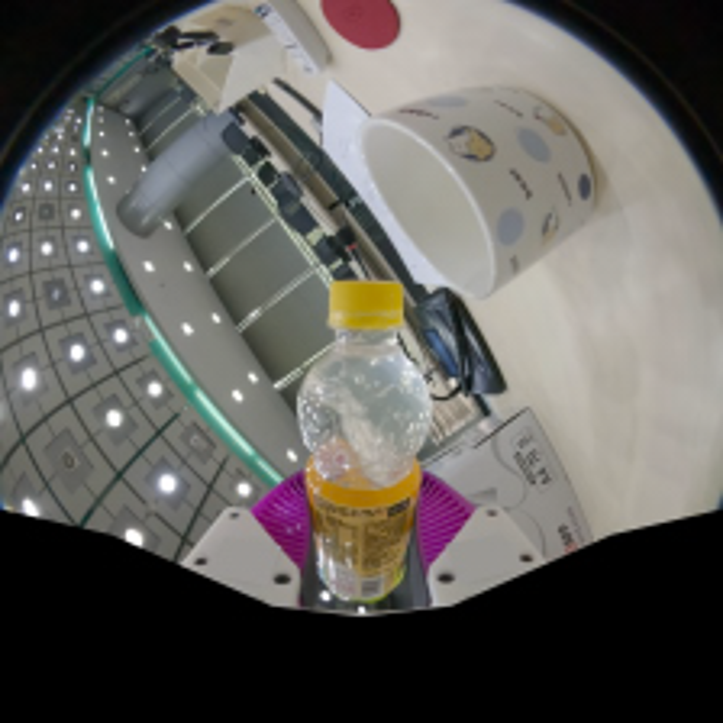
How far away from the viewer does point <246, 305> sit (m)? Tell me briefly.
Around 5.1 m.

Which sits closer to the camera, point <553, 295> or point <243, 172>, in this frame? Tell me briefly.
Point <553, 295> is closest.

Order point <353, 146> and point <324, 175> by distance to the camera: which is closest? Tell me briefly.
Point <353, 146>, I think.

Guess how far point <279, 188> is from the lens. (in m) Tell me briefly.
Roughly 4.4 m from the viewpoint.

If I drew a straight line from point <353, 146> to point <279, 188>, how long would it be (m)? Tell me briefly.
Somewhere around 5.3 m.

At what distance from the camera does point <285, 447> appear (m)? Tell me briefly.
I'd say 4.2 m.

